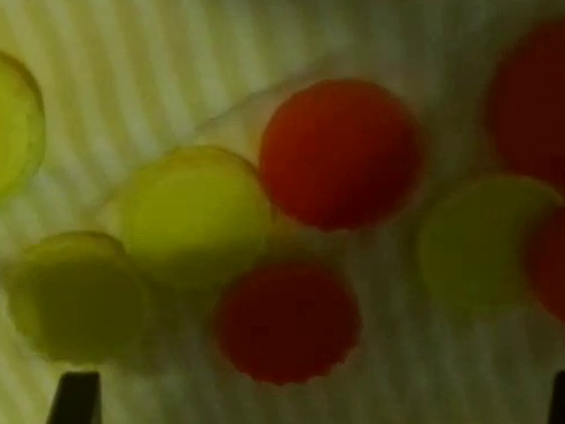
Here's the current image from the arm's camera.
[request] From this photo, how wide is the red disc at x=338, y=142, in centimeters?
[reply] ~3.1 cm
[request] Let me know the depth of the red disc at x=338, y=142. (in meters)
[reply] ~0.162 m
